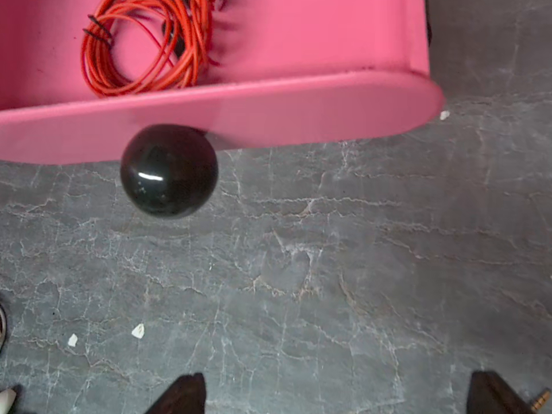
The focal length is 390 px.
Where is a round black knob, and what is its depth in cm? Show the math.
Pixel: (167, 164)
Opposite edges: (120, 171), (217, 171)
Size in the image = 217 − 120 = 97 px
Actual size ≈ 2.9 cm
Distance = focal length × actual size ÷ size in the image = 390 × 2.9 ÷ 97 = 11.7 cm
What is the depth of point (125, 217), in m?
0.284
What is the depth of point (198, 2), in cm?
14.6
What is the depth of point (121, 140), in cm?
13.4
